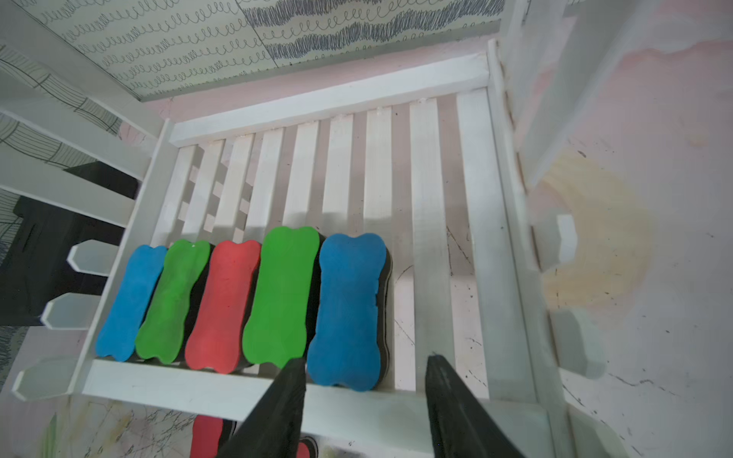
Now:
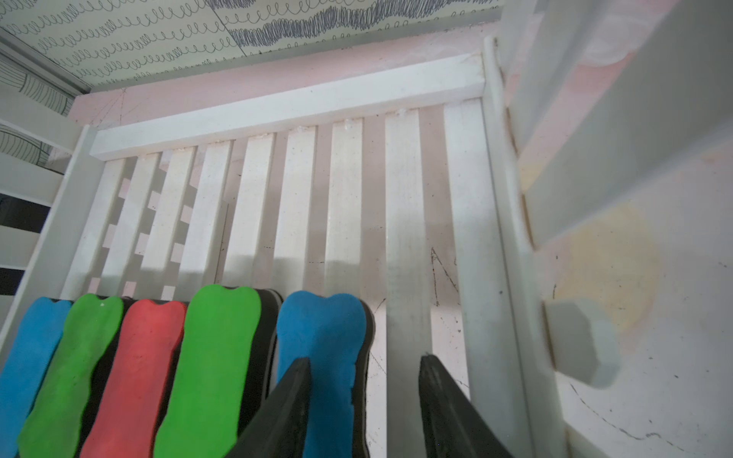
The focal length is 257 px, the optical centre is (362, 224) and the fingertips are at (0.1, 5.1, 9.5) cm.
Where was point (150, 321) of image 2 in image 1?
[232, 255]
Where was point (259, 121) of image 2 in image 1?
[310, 110]
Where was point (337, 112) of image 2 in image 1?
[372, 101]
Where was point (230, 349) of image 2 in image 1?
[297, 269]
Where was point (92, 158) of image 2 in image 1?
[170, 144]
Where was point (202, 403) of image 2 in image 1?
[278, 306]
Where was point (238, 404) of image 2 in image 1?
[305, 304]
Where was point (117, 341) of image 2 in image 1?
[207, 270]
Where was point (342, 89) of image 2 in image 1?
[376, 83]
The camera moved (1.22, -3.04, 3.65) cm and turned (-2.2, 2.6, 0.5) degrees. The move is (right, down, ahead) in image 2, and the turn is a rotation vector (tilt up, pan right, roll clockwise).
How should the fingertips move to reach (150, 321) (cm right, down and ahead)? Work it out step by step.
Match in image 1: (232, 255)
Lens distortion: small
Corrected for the turn = (232, 255) rotated by (2.2, -2.6, -0.5) degrees = (218, 247)
Shift in y = 247 - 321 = -74 px
Pixels from centre = 247 - 224 = 23 px
Depth = (focal length · move down - pixels from centre · move ahead) / shift = (257 · (-3.04) - 23 · 3.65) / (-74) = (-781.28 - 83.95) / (-74) = -865.23 / (-74) = 11.7 cm
Right of the camera ≈ -9.7 cm
Down from the camera ≈ 4.2 cm
From the fingertips = (right, down, depth) - fingertips = (-9.7, 4.2, 11.7) - (0.1, 5.1, 9.5) = (-9.8, -0.9, 2.2) cm
Between the fingers? no
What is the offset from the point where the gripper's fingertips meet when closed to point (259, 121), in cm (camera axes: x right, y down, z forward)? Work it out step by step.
Match in image 1: (310, 110)
Lens distortion: small
Corrected for the turn = (310, 110) rotated by (2.2, -2.6, -0.5) degrees = (296, 97)
Shift in x = 296 - 259 = 37 px
Pixels from centre = 296 - 362 = -66 px
Depth = (focal length · move right - pixels from centre · move ahead) / shift = (257 · 1.22 - (-66) · 3.65) / 37 = (313.54 - (-240.9)) / 37 = 554.44 / 37 = 15.0 cm
Right of the camera ≈ -6.1 cm
Down from the camera ≈ -5.6 cm
From the fingertips = (right, down, depth) - fingertips = (-6.1, -5.6, 15.0) - (0.1, 5.1, 9.5) = (-6.2, -10.7, 5.5) cm
Between the fingers? no
